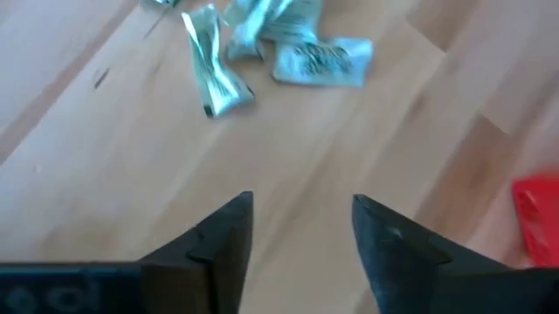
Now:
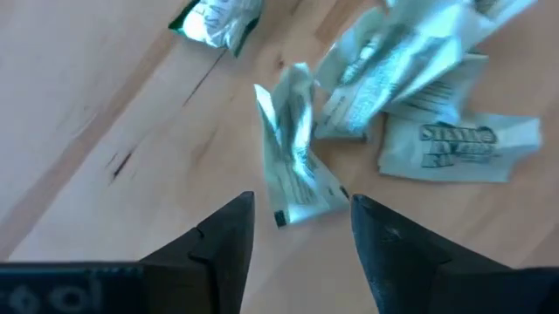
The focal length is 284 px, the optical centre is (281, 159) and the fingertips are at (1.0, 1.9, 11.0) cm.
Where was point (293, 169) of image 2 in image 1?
[215, 76]
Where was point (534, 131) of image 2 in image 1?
[368, 47]
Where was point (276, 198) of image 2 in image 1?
[204, 96]
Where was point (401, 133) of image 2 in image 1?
[283, 51]
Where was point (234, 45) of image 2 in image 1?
[172, 0]
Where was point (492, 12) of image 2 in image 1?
out of view
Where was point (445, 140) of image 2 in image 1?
[312, 54]
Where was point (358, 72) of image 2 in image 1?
[248, 11]
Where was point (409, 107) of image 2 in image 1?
[285, 35]
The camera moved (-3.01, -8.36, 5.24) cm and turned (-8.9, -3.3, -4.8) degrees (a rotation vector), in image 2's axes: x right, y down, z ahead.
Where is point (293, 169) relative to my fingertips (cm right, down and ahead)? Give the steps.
Same point in image 1: (215, 76)
Lens distortion: small
Without the rotation = (215, 76) rotated by (8.9, 3.3, 4.8) degrees = (238, 22)
Shift in y = 22 - 169 = -147 px
Pixels from centre = 22 - 159 = -137 px
Depth = (focal length * move down - pixels from centre * move ahead) / shift = (284 * (-8.36) - (-137) * 5.24) / (-147) = (-2374.24 - (-717.88)) / (-147) = -1656.36 / (-147) = 11.3 cm
Right of the camera = (x - centre x) * depth / focal length = (293 - 281) * 11.3 / 284 = 0.5 cm
Down from the camera = (y - centre y) * depth / focal length = (169 - 159) * 11.3 / 284 = 0.4 cm
Offset = (right, down, depth) - fingertips = (0.5, 0.4, 11.3) - (1.0, 1.9, 11.0) = (-0.5, -1.5, 0.3) cm
Between the fingers? maybe
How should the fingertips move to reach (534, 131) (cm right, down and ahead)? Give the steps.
Same point in image 1: (368, 47)
Lens distortion: small
Without the rotation = (368, 47) rotated by (8.9, 3.3, 4.8) degrees = (406, -1)
Shift in y = -1 - 131 = -132 px
Pixels from centre = -1 - 159 = -160 px
Depth = (focal length * move down - pixels from centre * move ahead) / shift = (284 * (-8.36) - (-160) * 5.24) / (-132) = (-2374.24 - (-838.4)) / (-132) = -1535.84 / (-132) = 11.6 cm
Right of the camera: about 10.5 cm
Down from the camera: about -1.2 cm
Offset = (right, down, depth) - fingertips = (10.5, -1.2, 11.6) - (1.0, 1.9, 11.0) = (9.5, -3.1, 0.6) cm
Between the fingers? no
